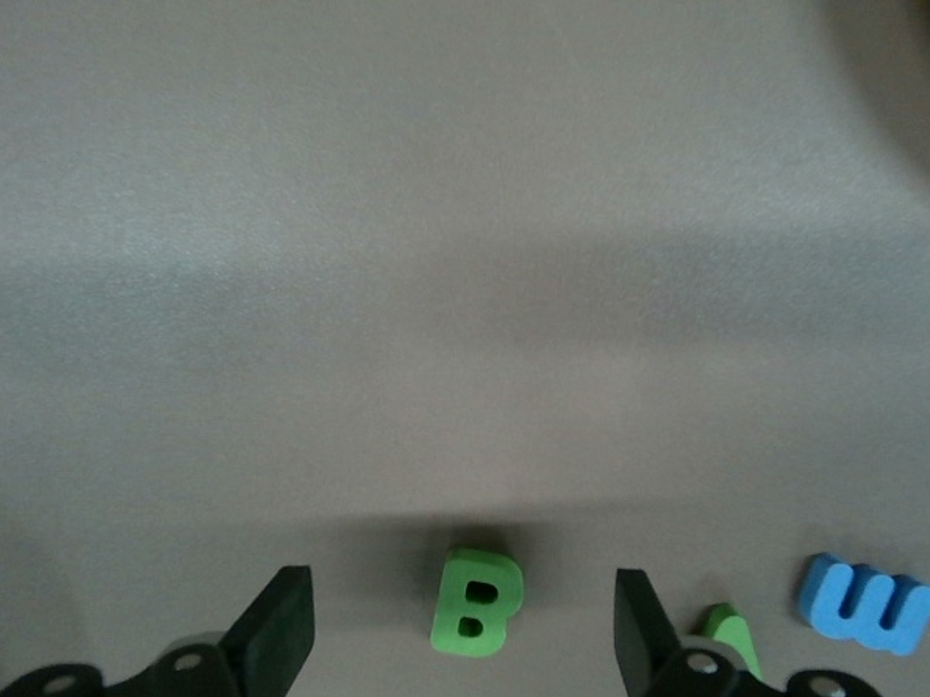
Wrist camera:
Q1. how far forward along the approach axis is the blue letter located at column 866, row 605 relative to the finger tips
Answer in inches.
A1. That'd be 0.8 inches.

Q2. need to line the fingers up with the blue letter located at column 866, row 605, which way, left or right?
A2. The answer is right.

